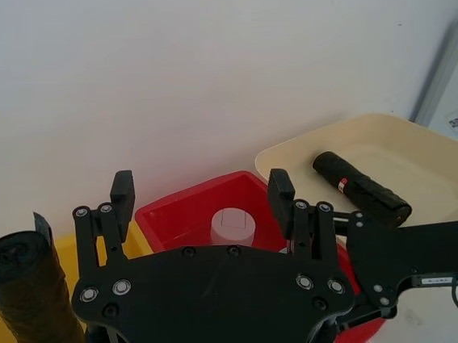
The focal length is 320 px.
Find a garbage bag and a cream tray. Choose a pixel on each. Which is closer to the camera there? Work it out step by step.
Garbage bag: pixel (361, 188), depth ≈ 51.3 cm
Cream tray: pixel (426, 149), depth ≈ 62.2 cm
Depths: 51.3 < 62.2
Closer to the camera: garbage bag
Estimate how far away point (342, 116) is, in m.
0.659
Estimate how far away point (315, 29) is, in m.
0.491
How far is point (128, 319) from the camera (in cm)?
9.5
